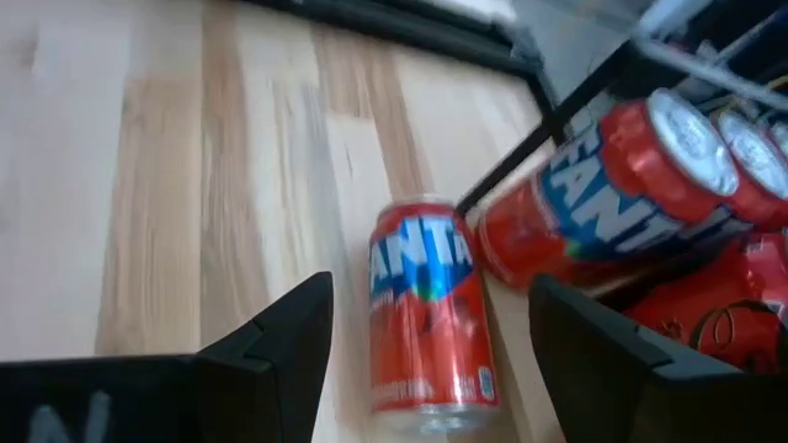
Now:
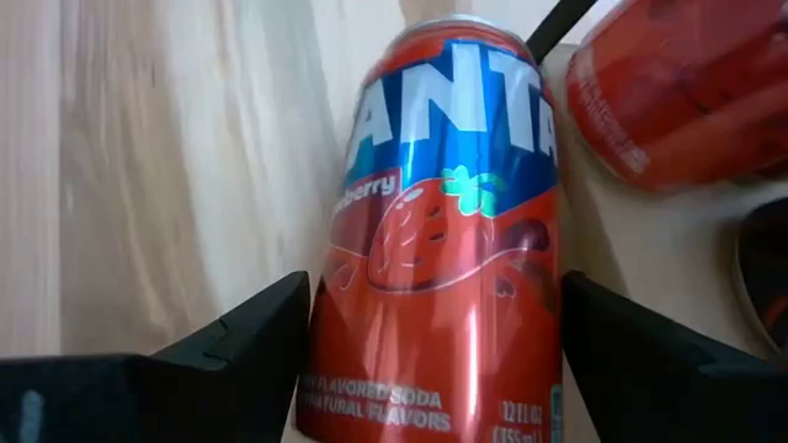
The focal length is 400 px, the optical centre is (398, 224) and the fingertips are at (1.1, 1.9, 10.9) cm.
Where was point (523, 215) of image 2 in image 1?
[455, 295]
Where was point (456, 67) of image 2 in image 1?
[408, 232]
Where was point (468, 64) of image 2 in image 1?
[413, 229]
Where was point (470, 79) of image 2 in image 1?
[415, 237]
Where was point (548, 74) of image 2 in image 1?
[468, 222]
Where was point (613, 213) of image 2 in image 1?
[499, 302]
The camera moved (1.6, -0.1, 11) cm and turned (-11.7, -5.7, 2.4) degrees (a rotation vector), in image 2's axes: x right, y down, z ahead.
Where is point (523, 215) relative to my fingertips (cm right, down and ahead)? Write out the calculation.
Match in image 1: (455, 295)
Lens distortion: small, but there's too little parallax to triangulate reliably
Estimated depth ~ 9.1 cm
Right of the camera = (x - centre x) * depth / focal length = (523 - 398) * 9.1 / 400 = 2.8 cm
Down from the camera = (y - centre y) * depth / focal length = (215 - 224) * 9.1 / 400 = -0.2 cm
From the fingertips = (right, down, depth) - fingertips = (2.8, -0.2, 9.1) - (1.1, 1.9, 10.9) = (1.7, -2.1, -1.8) cm
Between the fingers? no
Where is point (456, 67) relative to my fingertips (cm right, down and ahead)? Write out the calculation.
Match in image 1: (408, 232)
Lens distortion: small
With the camera's turn undone = (408, 232) rotated by (11.7, 5.7, -2.4) degrees = (447, 148)
Shift in y = 148 - 67 = 81 px
Pixels from centre = 148 - 224 = -76 px
Depth = (focal length * move down - pixels from centre * move ahead) / shift = (400 * (-0.1) - (-76) * 11) / 81 = (-40 - (-836)) / 81 = 796 / 81 = 9.8 cm
Right of the camera = (x - centre x) * depth / focal length = (456 - 398) * 9.8 / 400 = 1.4 cm
Down from the camera = (y - centre y) * depth / focal length = (67 - 224) * 9.8 / 400 = -3.8 cm
From the fingertips = (right, down, depth) - fingertips = (1.4, -3.8, 9.8) - (1.1, 1.9, 10.9) = (0.3, -5.7, -1.1) cm
Between the fingers? no
